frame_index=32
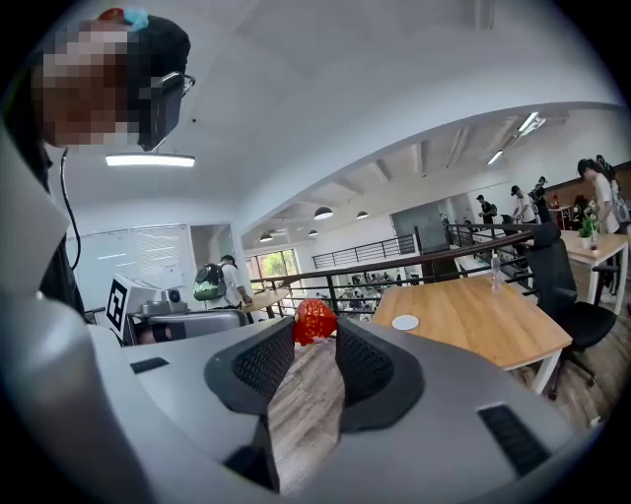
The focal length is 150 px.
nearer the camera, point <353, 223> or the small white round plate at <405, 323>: small white round plate at <405, 323>
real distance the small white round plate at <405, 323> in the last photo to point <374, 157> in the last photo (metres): 1.48
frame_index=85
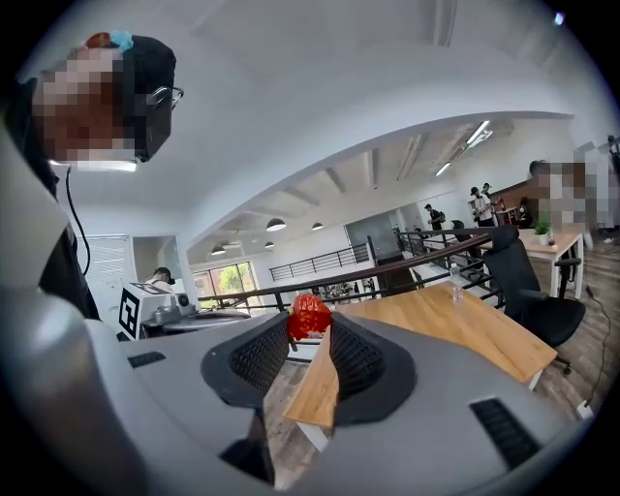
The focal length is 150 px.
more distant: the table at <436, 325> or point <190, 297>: point <190, 297>
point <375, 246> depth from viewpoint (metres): 6.06
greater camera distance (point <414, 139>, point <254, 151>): point <414, 139>
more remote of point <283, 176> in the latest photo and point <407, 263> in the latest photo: point <283, 176> in the latest photo
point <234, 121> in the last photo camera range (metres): 1.68
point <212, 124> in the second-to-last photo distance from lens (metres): 1.54
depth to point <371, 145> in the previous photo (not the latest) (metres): 1.23
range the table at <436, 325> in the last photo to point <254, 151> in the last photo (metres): 2.31
